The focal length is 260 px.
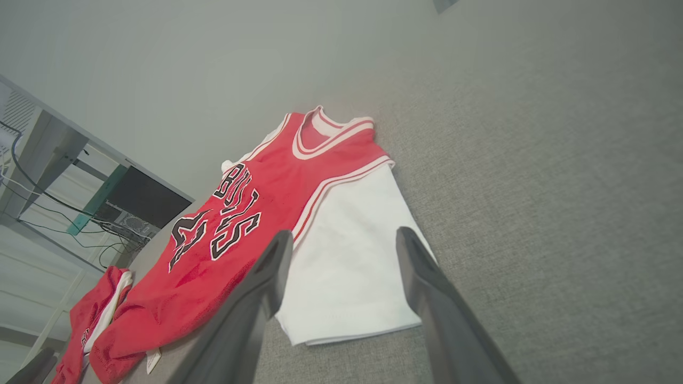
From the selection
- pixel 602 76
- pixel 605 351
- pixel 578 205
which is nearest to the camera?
pixel 605 351

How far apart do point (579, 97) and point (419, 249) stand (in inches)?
6.09

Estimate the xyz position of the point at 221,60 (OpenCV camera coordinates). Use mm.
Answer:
(-300, -390, 653)

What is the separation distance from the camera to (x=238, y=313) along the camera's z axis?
69 mm

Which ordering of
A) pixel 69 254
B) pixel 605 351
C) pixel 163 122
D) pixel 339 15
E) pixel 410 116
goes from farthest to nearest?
pixel 69 254, pixel 163 122, pixel 339 15, pixel 410 116, pixel 605 351

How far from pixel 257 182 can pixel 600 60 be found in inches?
11.96

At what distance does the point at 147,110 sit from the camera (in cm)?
73.9

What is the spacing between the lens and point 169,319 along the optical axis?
0.260 metres

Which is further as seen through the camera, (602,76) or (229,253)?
(229,253)

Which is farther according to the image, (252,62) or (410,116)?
(252,62)

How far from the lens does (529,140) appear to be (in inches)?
6.12

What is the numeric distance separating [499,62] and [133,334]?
0.448m

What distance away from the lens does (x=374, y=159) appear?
203mm

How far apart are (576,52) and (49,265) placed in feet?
8.887

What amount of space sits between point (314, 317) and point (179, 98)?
2.619 ft

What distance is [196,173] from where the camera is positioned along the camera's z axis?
91.5 centimetres

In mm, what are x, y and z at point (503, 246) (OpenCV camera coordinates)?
(85, 16, 135)

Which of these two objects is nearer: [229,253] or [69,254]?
[229,253]

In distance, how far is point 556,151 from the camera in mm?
143

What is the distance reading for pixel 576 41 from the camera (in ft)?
0.573

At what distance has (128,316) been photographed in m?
0.309

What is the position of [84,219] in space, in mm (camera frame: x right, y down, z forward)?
(-1153, 21, 1144)

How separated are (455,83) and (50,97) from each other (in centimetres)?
104.5
